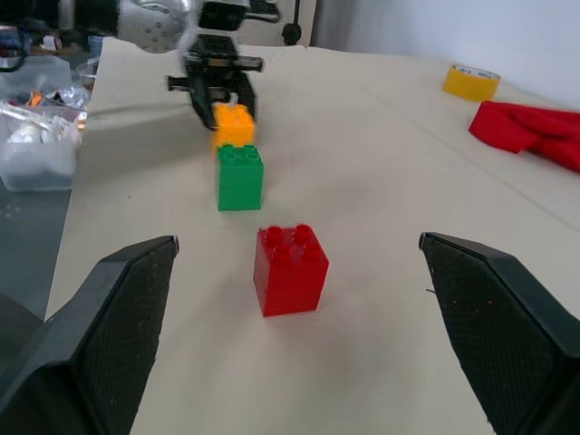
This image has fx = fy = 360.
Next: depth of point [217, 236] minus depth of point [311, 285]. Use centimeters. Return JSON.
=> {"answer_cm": 5.8}
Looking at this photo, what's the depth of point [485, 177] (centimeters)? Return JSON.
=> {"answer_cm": 37.4}
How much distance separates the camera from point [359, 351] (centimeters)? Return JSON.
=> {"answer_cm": 18.6}
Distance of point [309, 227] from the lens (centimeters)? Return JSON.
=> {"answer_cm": 19.7}
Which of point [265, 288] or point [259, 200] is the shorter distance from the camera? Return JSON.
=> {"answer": "point [265, 288]"}
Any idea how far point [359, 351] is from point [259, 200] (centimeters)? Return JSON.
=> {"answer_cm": 13.3}
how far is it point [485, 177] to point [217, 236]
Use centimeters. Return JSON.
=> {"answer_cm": 29.3}
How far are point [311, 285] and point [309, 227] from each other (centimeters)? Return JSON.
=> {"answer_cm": 3.1}
